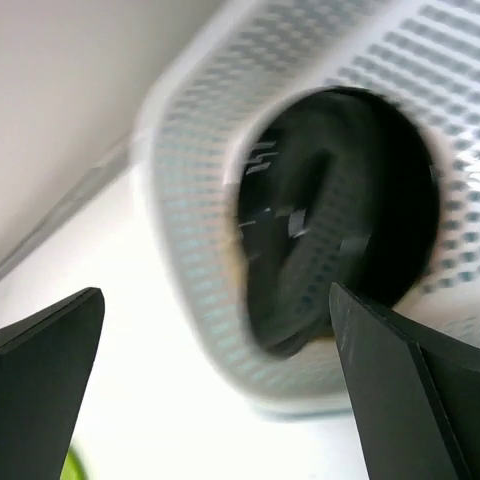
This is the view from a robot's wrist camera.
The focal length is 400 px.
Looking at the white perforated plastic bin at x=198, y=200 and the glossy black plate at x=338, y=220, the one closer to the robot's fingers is the glossy black plate.
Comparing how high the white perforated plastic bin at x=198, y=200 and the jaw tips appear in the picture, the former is higher.
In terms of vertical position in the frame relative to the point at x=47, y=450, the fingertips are further up.
